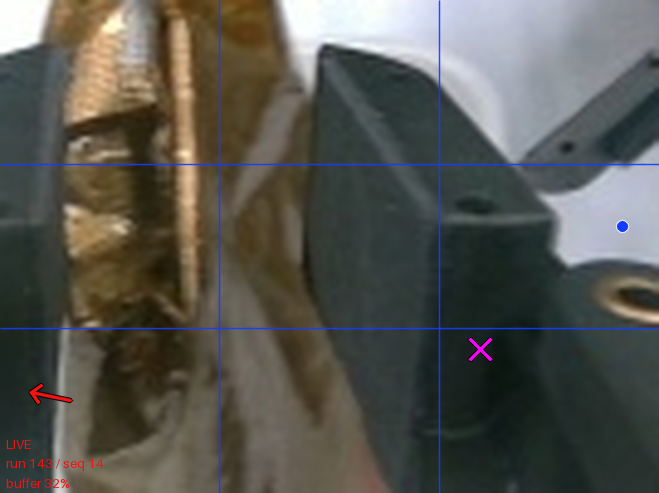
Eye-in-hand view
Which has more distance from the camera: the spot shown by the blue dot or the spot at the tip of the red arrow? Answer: the spot shown by the blue dot
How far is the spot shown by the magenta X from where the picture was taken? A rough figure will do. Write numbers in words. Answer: nine centimetres
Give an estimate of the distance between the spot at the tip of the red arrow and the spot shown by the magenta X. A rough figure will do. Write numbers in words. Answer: four centimetres
